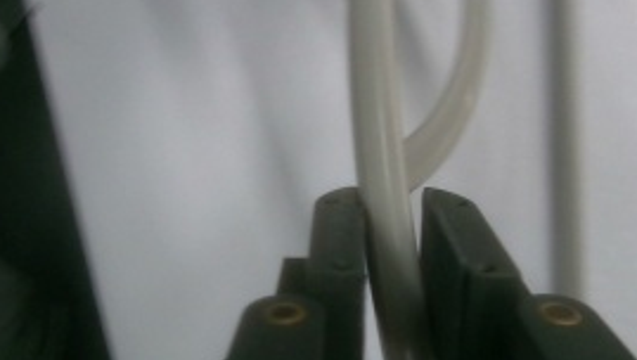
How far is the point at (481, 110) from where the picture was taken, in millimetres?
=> 166
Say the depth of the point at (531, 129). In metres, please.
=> 0.165
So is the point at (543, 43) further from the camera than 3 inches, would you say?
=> Yes
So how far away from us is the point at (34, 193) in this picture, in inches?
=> 6.3
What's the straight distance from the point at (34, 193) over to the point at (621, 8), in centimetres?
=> 20.5
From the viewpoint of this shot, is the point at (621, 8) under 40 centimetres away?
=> Yes
